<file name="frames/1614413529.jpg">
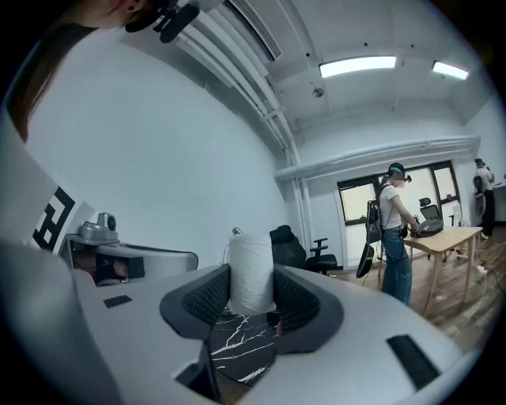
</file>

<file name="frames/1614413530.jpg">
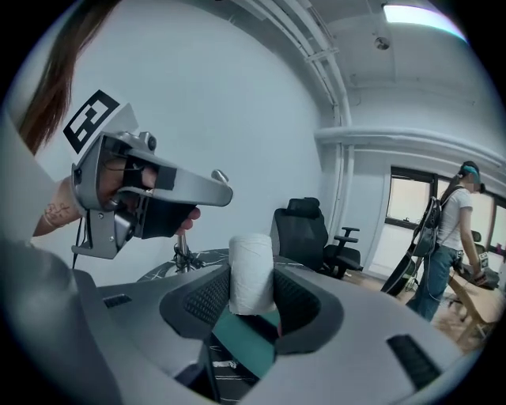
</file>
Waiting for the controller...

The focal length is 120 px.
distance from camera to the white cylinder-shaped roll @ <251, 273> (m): 0.09
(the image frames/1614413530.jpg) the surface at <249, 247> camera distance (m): 0.10
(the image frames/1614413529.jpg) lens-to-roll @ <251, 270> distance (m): 0.10
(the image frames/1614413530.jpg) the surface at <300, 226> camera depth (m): 1.12
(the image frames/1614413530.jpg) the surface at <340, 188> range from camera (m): 1.63
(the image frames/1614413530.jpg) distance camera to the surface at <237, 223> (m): 0.86
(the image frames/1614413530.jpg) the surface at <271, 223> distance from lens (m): 1.15
